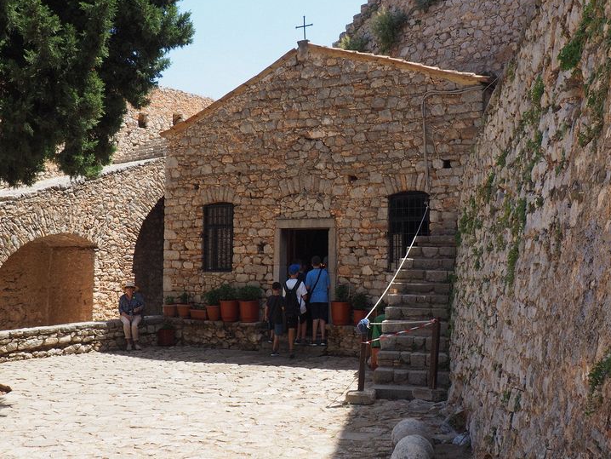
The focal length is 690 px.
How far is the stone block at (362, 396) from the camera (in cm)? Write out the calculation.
Endpoints: (345, 397), (376, 397)
Actual size ≈ 39.0 cm
Size in the image = 376 - 345 = 31 px
Distance = focal length * actual size / size in the image = 690 * 39.0 / 31 = 868.1 cm
